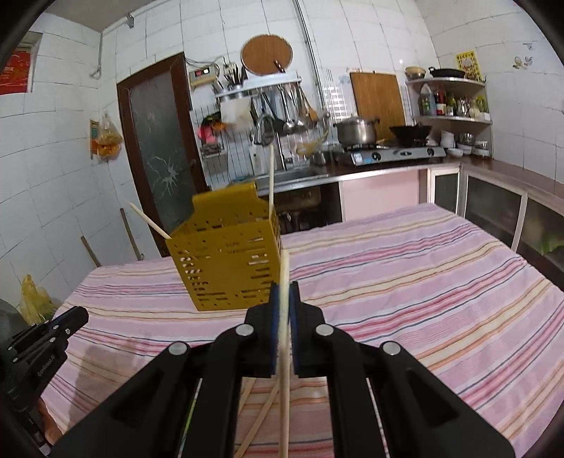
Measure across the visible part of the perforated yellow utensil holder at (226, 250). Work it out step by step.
True size: about 18.4 cm
Opposite edges: (211, 191), (241, 308)
Apparent size = sqrt((241 - 211)^2 + (308 - 191)^2) = 121 px
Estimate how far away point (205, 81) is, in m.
1.212
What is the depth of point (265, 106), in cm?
130.8
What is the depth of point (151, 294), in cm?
36.6
